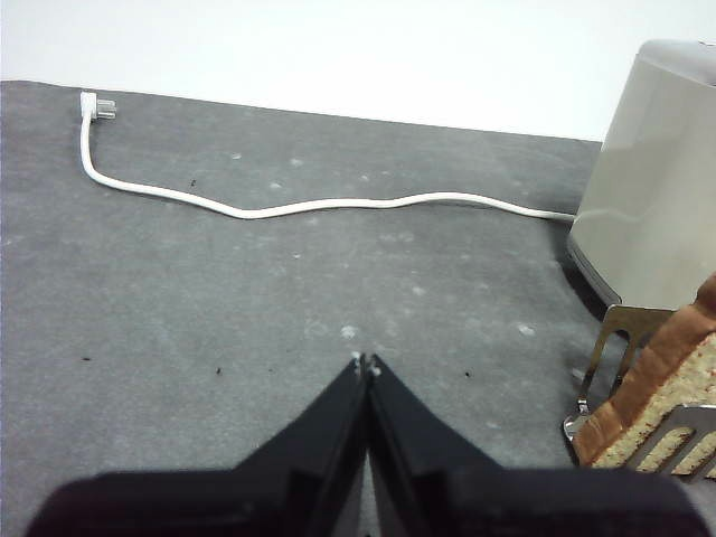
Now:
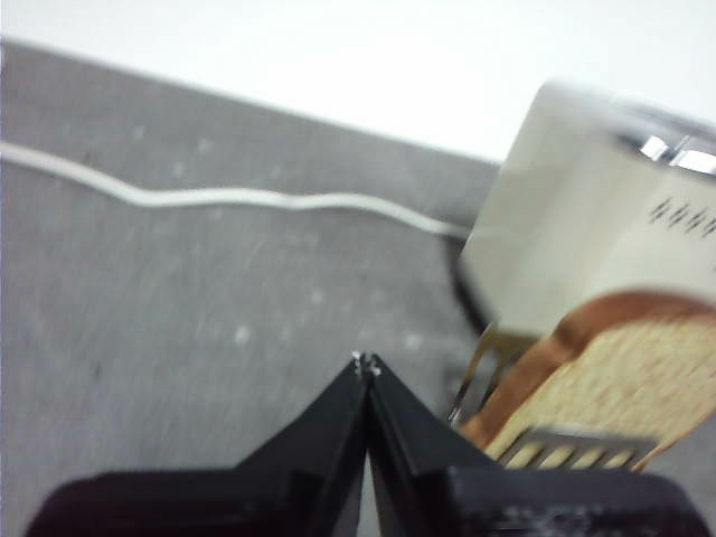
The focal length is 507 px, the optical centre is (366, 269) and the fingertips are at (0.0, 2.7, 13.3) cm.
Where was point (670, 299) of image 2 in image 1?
out of view
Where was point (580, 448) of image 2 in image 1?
out of view
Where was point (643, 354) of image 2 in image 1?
out of view
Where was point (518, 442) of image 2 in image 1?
[662, 427]
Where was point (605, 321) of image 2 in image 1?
out of view
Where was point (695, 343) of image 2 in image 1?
out of view
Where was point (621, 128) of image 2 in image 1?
out of view
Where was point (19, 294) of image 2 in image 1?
[145, 307]
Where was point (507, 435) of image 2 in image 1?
[648, 420]
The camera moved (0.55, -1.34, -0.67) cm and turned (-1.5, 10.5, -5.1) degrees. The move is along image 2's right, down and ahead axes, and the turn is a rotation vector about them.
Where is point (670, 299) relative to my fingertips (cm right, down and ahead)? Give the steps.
Same point in image 1: out of view, so can't triangulate
Depth by eye ~ 20.7 cm
Right of the camera = (x - centre x) * depth / focal length = (670 - 366) * 20.7 / 507 = 12.4 cm
Down from the camera = (y - centre y) * depth / focal length = (299 - 269) * 20.7 / 507 = 1.2 cm
From the fingertips = (right, down, depth) - fingertips = (12.4, 1.2, 20.7) - (0.0, 2.7, 13.3) = (12.4, -1.5, 7.4) cm
Would closing now pinch that exact spot? no
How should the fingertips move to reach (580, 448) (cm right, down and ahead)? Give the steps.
Same point in image 1: out of view, so can't triangulate
Depth by eye ~ 25.6 cm
Right of the camera = (x - centre x) * depth / focal length = (580 - 366) * 25.6 / 507 = 10.8 cm
Down from the camera = (y - centre y) * depth / focal length = (448 - 269) * 25.6 / 507 = 9.0 cm
From the fingertips = (right, down, depth) - fingertips = (10.8, 9.0, 25.6) - (0.0, 2.7, 13.3) = (10.8, 6.3, 12.3) cm
Would closing now pinch that exact spot? no
